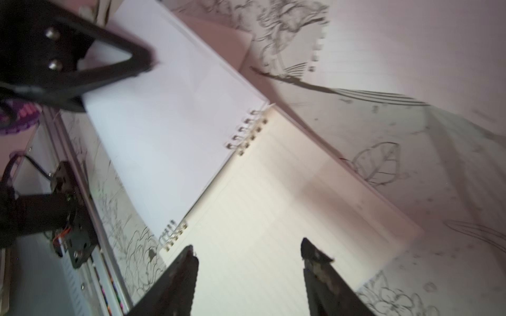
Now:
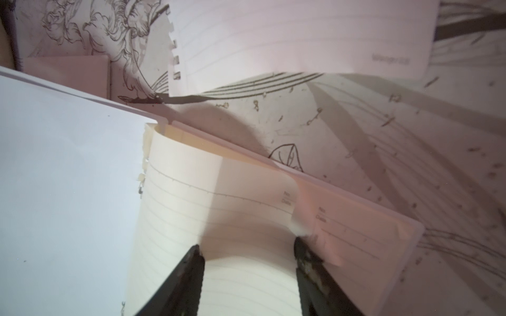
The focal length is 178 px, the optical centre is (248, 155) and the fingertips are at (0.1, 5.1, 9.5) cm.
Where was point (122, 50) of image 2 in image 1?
[268, 35]
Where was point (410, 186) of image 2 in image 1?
[481, 196]
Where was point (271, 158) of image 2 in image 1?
[374, 149]
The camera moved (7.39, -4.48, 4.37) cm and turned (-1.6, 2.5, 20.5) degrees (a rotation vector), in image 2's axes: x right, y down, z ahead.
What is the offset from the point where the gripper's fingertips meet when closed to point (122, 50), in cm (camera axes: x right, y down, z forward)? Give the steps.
Match in image 1: (268, 35)
Lens distortion: small
Without the rotation = (268, 35) rotated by (1.6, -2.5, -20.5) degrees = (216, 30)
Parallax in x = 216 - 122 = 94 px
Pixels from centre = 216 - 248 = -32 px
Depth = (focal length × move right - pixels from centre × move ahead) / parallax = (178 × 7.39 - (-32) × 4.37) / 94 = (1315.42 - (-139.84)) / 94 = 1455.26 / 94 = 15.5 cm
Right of the camera ≈ -11.0 cm
Down from the camera ≈ -8.5 cm
Offset = (right, down, depth) - fingertips = (-11.0, -8.5, 15.5) - (0.1, 5.1, 9.5) = (-11.1, -13.6, 6.0) cm
Between the fingers? no
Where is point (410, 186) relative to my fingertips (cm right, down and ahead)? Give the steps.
Match in image 1: (481, 196)
Lens distortion: small
Without the rotation = (481, 196) rotated by (1.6, -2.5, -20.5) degrees = (460, 111)
Parallax in y = 111 - 186 = -75 px
Pixels from centre = 111 - 155 = -44 px
Depth = (focal length × move down - pixels from centre × move ahead) / parallax = (178 × (-4.48) - (-44) × 4.37) / (-75) = (-797.44 - (-192.28)) / (-75) = -605.16 / (-75) = 8.1 cm
Right of the camera = (x - centre x) × depth / focal length = (410 - 248) × 8.1 / 178 = 7.4 cm
Down from the camera = (y - centre y) × depth / focal length = (186 - 155) × 8.1 / 178 = 1.4 cm
Offset = (right, down, depth) - fingertips = (7.4, 1.4, 8.1) - (0.1, 5.1, 9.5) = (7.3, -3.7, -1.4) cm
Between the fingers? no
